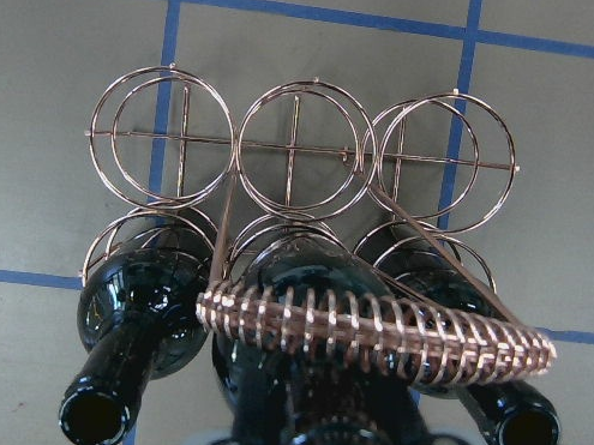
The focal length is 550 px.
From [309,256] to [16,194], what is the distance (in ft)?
1.06

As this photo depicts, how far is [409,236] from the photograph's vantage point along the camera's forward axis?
0.42 m

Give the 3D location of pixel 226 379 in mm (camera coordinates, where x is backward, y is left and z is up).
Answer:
(-197, 25, -55)

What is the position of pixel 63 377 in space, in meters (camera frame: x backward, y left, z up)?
(-0.465, 0.196, -0.129)

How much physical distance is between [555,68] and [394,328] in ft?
1.28

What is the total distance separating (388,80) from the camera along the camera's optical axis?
443mm

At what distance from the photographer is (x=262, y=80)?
436 millimetres

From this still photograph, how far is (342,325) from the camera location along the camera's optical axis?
0.14 m

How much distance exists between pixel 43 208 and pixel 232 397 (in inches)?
12.47

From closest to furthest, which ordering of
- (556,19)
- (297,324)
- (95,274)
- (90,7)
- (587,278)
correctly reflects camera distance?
(297,324) < (95,274) < (90,7) < (556,19) < (587,278)

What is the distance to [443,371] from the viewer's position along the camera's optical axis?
0.14 metres

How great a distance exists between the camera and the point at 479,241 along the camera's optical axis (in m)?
0.47

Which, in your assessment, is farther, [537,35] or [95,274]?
[537,35]

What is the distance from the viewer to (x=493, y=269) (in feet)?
1.56

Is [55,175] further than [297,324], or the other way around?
[55,175]

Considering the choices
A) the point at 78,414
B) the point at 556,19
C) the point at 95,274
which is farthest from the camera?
the point at 556,19

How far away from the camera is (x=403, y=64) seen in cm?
44.2

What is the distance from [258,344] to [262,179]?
1.028 feet

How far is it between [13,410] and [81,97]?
26.8 cm

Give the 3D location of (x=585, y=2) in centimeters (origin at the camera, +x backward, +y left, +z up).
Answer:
(-44.5, -23.3, 17.8)

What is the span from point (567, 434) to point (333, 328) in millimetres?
461

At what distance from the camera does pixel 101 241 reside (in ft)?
1.46

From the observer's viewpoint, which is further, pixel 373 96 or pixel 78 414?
pixel 373 96
